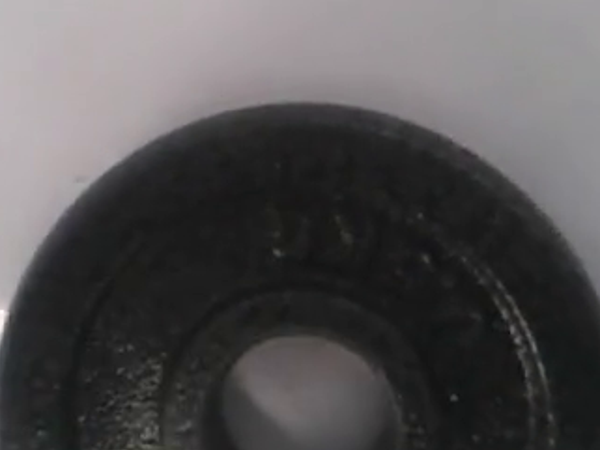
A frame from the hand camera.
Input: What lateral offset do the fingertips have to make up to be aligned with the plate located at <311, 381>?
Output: right by 0.5 cm
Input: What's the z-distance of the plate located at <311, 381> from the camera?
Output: 14.7 cm
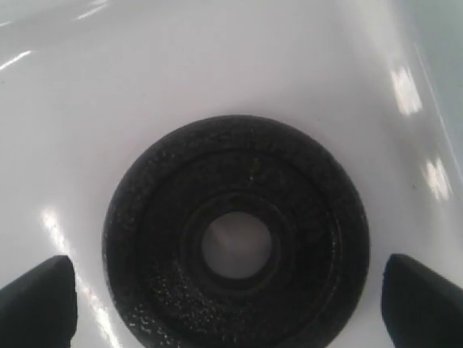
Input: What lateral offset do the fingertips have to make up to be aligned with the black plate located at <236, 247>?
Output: right by 0.3 cm
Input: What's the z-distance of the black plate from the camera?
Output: 15.0 cm
